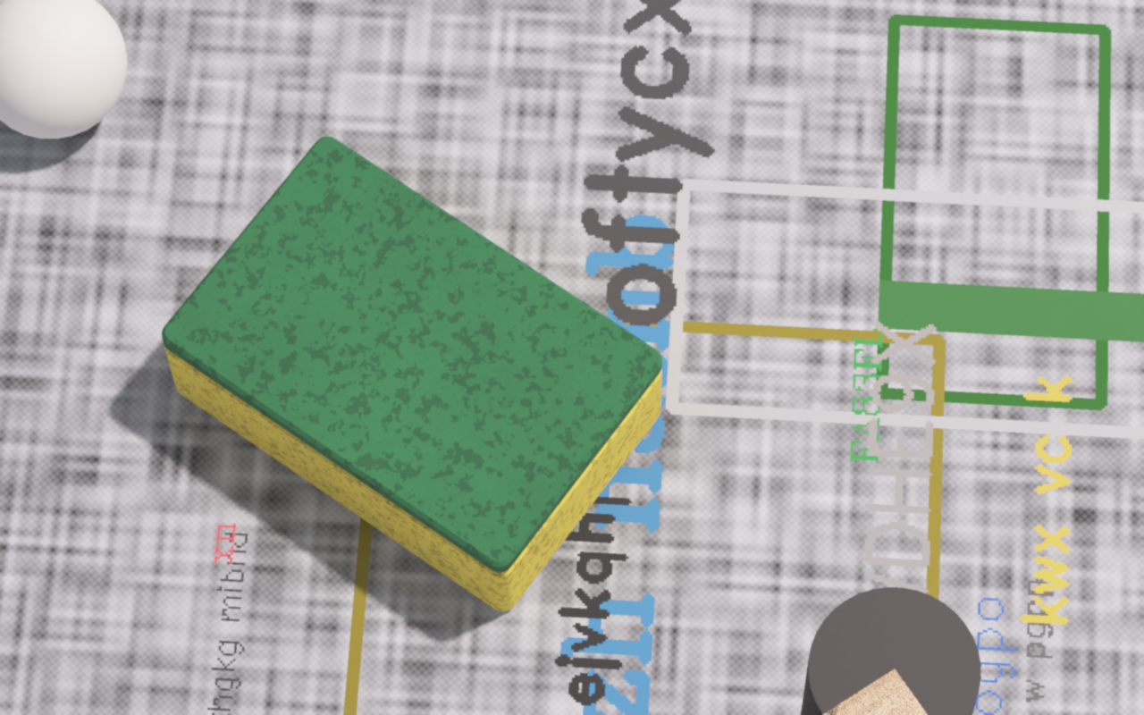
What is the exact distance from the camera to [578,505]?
97.9cm

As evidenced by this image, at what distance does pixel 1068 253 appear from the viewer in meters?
1.018

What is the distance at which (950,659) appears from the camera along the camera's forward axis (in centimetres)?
43.9

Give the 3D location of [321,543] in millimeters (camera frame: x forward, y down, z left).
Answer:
(990, 47, 63)

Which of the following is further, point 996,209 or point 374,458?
point 996,209

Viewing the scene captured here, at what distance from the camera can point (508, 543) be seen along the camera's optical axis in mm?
950

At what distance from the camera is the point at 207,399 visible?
99.1 cm

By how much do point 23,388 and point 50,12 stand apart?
0.097 m

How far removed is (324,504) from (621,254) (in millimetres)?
103

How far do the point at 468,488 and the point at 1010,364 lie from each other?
15.0 cm

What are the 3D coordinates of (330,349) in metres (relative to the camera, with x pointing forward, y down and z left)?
(0.971, -0.002, 0.060)

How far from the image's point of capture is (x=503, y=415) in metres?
0.963

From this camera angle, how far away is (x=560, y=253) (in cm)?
102.0

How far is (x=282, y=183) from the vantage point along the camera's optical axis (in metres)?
0.989

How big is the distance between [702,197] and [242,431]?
13.6 cm
